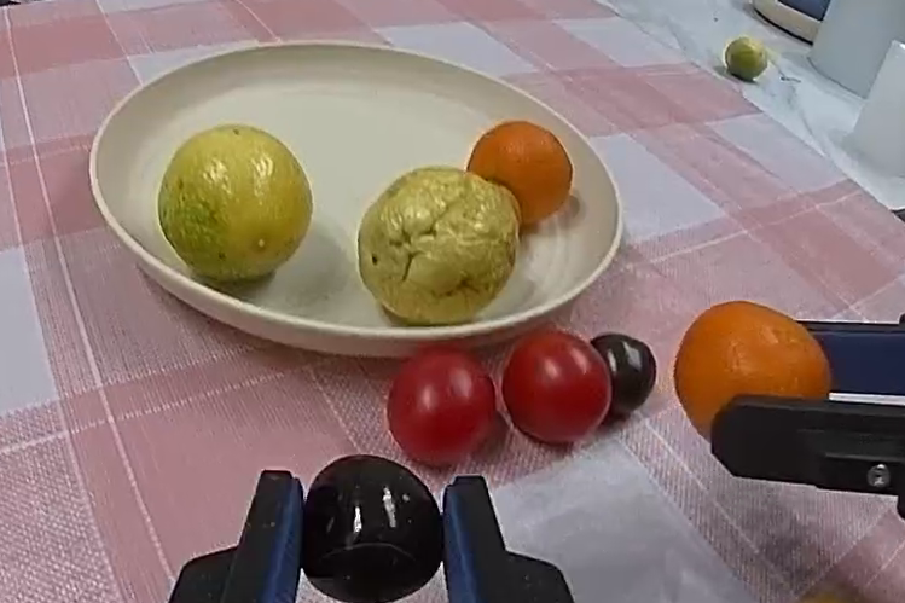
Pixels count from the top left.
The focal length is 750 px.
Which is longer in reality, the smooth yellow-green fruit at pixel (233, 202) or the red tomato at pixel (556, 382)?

The smooth yellow-green fruit

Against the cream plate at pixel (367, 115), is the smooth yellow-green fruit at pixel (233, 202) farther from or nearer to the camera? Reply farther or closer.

Closer

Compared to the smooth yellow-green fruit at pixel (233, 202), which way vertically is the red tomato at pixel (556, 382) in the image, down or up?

Down

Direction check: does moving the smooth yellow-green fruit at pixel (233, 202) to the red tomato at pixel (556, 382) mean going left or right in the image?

Right

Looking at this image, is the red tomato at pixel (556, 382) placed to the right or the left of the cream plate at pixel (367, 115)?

Right

